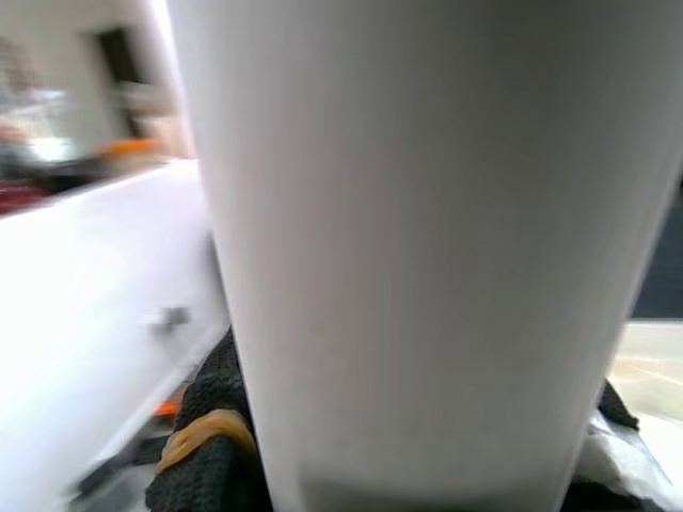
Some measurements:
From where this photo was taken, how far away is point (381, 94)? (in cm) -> about 4.1 centimeters
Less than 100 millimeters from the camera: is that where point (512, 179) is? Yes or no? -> yes
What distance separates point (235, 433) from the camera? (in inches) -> about 2.6 inches
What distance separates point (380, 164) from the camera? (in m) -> about 0.044 meters
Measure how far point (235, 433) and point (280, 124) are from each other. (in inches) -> about 1.9 inches
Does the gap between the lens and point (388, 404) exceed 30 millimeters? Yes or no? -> yes
